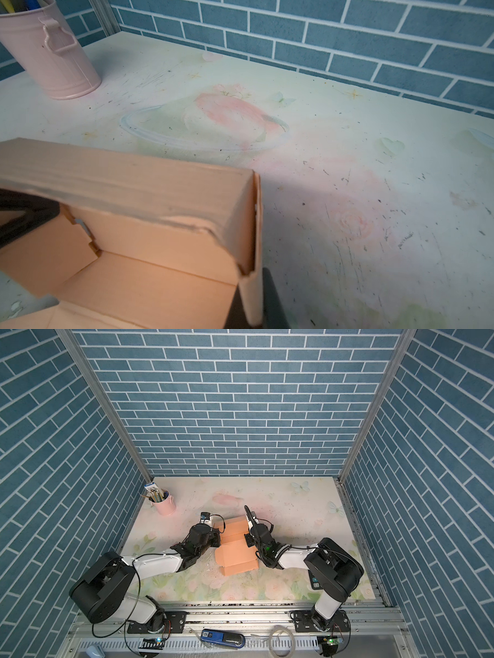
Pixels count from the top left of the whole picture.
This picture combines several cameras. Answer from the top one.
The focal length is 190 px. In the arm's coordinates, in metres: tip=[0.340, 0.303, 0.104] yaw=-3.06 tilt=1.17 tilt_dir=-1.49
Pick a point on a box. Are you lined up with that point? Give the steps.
Box: pixel (144, 284)
Spot straight below the gripper: (251, 303)
Offset right in the image ≈ -0.098 m
Offset up in the image ≈ 0.011 m
Image right, in the arm's axes = (cos(yaw), sin(yaw)) = (cos(-3.06), sin(-3.06)) = (-0.997, -0.082)
Image up, in the arm's axes = (-sin(yaw), cos(yaw)) = (0.082, -0.997)
Move = offset right × image right + offset up × image up = -0.098 × (-0.997, -0.082) + 0.011 × (0.082, -0.997) = (0.099, -0.003) m
Goal = tip + move = (0.340, 0.303) + (0.099, -0.003) = (0.439, 0.300) m
Distance to move = √(0.099² + (-0.003)²) = 0.099 m
Lined up (within 0.02 m)? 0.099 ≥ 0.02, so no
